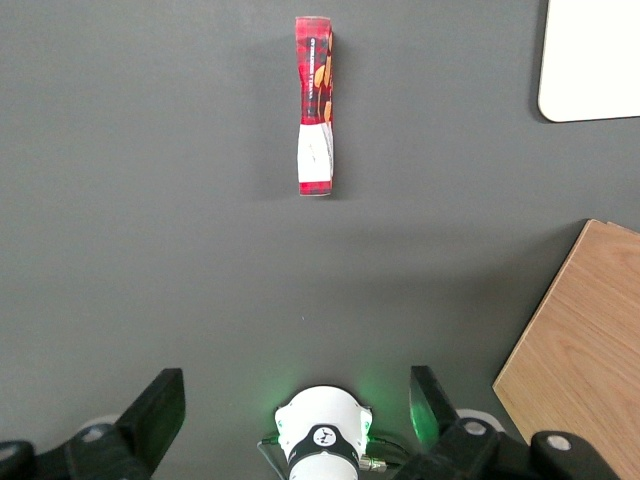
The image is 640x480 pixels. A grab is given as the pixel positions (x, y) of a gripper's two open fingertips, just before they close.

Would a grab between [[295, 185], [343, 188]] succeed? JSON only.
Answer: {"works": false, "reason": "off_balance"}

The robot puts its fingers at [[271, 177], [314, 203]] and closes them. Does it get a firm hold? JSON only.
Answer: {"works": false, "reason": "slips"}

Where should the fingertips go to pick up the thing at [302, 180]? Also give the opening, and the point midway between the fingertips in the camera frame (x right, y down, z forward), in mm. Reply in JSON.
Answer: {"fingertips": [[294, 112], [335, 111]], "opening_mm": 54, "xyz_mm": [-10, -172, 501]}

